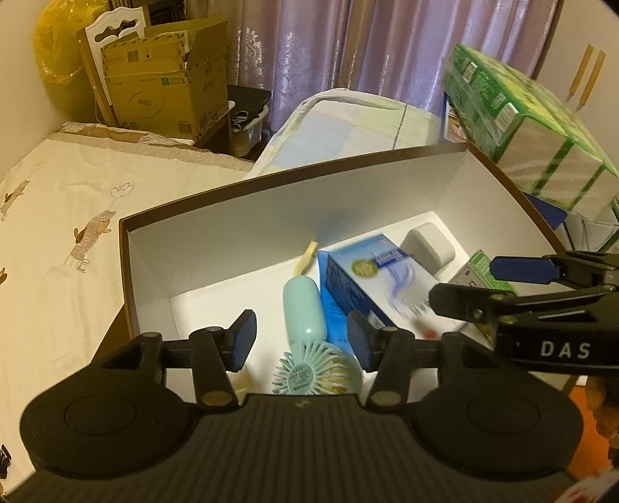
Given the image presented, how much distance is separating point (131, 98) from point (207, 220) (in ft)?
3.171

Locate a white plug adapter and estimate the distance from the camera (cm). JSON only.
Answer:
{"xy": [427, 246], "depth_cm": 25.2}

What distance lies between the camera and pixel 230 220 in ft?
0.685

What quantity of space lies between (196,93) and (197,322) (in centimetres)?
84.6

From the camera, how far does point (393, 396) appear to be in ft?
0.199

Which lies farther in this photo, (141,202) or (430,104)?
(430,104)

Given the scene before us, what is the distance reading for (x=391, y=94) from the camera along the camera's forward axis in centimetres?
123.6

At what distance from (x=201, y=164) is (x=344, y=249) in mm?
677

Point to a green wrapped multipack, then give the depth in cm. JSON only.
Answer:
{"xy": [533, 132], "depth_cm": 20.8}

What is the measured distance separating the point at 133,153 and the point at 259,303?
0.824 metres

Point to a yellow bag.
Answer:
(54, 47)

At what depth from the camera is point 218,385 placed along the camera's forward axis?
6.6cm

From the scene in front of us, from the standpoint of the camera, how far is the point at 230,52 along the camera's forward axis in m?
1.296

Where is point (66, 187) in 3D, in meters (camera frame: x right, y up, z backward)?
(-0.775, 0.194, -0.694)

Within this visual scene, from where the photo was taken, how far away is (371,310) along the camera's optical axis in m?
0.209

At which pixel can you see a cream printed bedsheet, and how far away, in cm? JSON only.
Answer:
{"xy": [58, 240], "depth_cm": 58.2}

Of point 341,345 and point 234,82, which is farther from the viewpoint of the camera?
point 234,82

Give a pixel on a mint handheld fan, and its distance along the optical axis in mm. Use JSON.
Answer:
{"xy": [305, 341], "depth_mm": 207}

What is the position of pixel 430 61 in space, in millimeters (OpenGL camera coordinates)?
(586, 853, -1041)

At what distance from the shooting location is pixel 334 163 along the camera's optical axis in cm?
21.3

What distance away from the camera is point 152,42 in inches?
25.26

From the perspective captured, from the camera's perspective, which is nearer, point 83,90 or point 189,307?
point 189,307

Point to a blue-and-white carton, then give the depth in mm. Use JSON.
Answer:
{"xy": [380, 283], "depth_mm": 217}
